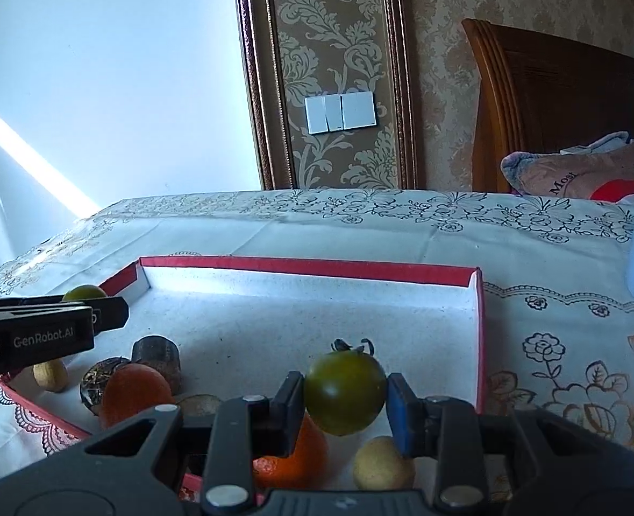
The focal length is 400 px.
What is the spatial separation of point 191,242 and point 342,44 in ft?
2.159

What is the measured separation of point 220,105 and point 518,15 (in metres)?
1.002

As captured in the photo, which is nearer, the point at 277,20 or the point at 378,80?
the point at 277,20

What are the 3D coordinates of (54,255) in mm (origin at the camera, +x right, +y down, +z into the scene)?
(-440, -12, 566)

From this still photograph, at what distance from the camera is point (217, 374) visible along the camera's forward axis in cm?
25.6

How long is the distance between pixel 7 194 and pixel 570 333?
1.152m

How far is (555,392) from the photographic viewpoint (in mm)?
194

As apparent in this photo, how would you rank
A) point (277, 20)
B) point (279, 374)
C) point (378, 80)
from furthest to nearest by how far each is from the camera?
point (378, 80)
point (277, 20)
point (279, 374)

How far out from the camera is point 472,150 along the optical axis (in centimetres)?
114.0

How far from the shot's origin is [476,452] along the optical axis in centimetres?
6.5

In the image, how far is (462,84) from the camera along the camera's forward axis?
3.475 feet

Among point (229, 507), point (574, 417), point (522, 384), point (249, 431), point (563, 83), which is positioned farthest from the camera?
point (563, 83)

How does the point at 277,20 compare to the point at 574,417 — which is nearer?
the point at 574,417

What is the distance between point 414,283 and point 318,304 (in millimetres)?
77

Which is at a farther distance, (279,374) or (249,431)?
(279,374)

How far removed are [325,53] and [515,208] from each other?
2.061ft

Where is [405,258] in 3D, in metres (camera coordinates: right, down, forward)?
(0.084, 0.000, 0.379)

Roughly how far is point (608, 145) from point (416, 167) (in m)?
0.745

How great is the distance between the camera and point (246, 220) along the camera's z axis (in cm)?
52.7

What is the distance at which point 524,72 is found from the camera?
99.1 centimetres

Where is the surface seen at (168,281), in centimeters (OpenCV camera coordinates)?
(-14.5, 2.2, 37.1)

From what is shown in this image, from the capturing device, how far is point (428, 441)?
89 millimetres

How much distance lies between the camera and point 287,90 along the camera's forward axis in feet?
2.879
